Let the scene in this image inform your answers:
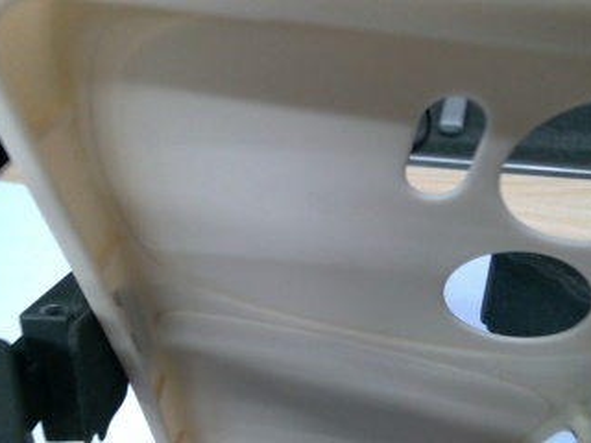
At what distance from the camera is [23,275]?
0.39 m

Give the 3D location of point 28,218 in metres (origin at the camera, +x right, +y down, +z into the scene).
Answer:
(-0.301, -0.003, 0.440)

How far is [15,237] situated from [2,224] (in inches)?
1.52

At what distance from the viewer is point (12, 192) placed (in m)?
0.48

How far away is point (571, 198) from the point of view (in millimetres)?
326

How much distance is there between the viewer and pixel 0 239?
0.43 meters

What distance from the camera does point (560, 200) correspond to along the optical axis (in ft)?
1.07

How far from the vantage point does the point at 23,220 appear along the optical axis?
1.448ft

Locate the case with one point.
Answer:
(279, 213)

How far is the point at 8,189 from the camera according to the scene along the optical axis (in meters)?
0.49

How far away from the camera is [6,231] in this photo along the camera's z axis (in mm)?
437

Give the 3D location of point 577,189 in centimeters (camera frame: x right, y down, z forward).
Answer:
(22.6, -2.6, 32.9)
